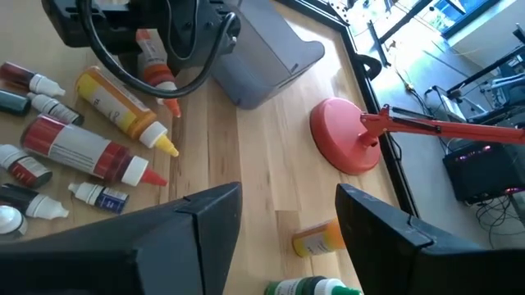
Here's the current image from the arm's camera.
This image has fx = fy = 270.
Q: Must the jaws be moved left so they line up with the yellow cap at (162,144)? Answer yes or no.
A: Yes
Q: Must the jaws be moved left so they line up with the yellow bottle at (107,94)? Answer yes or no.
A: Yes
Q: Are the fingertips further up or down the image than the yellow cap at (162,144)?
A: The fingertips are further down in the image.
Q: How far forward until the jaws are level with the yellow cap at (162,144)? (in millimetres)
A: Around 166 millimetres to go.
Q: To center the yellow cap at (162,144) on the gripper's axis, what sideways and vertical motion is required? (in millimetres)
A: You'd move 121 millimetres to the left and 39 millimetres down.
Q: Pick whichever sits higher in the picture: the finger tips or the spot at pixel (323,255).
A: In the picture, the finger tips appear higher than the spot at pixel (323,255).
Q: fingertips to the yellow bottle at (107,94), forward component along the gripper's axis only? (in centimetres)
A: 16.8 centimetres in the pointing direction.
